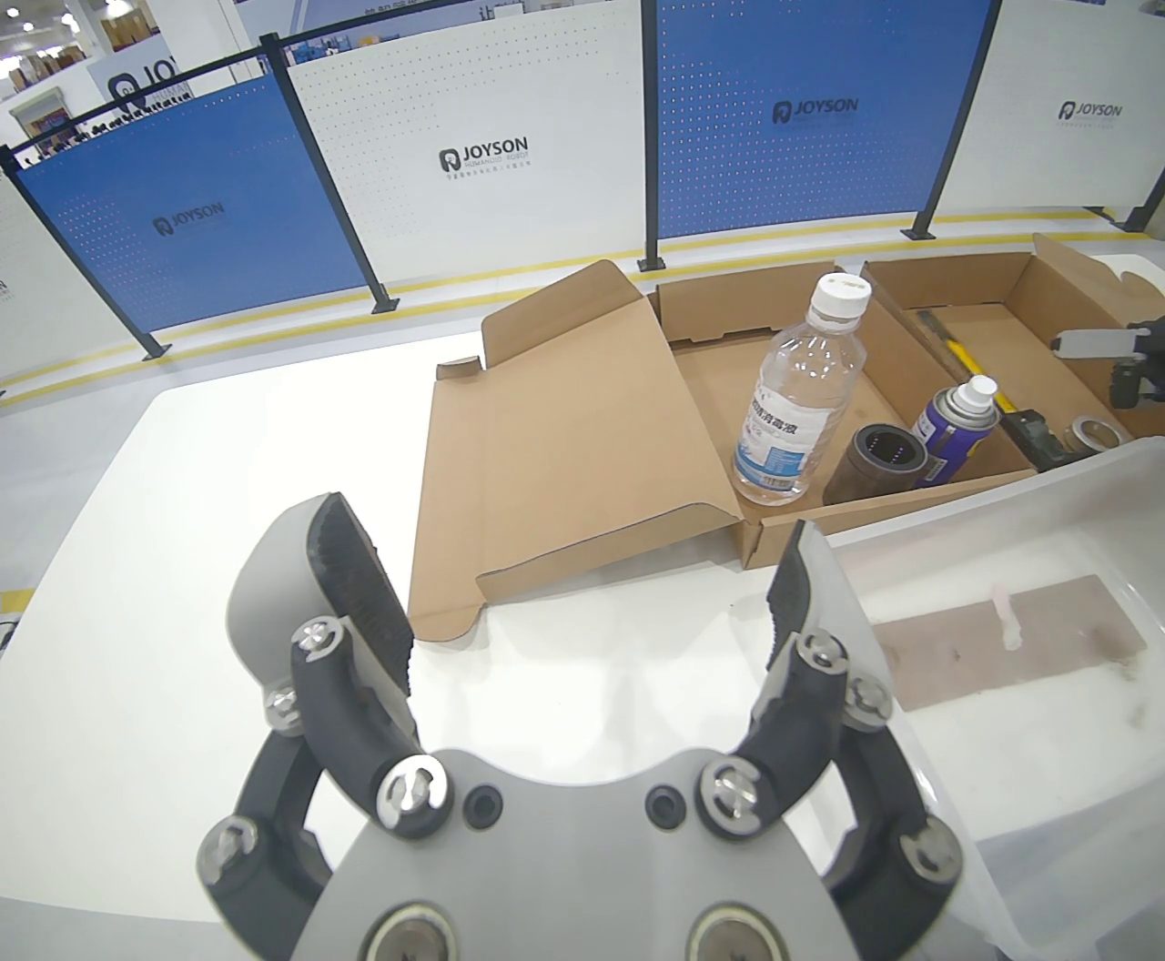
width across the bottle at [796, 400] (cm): 6
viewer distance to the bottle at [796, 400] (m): 0.29
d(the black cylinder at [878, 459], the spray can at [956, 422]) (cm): 5
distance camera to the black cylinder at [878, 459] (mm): 306
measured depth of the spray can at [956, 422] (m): 0.29
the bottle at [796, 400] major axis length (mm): 182
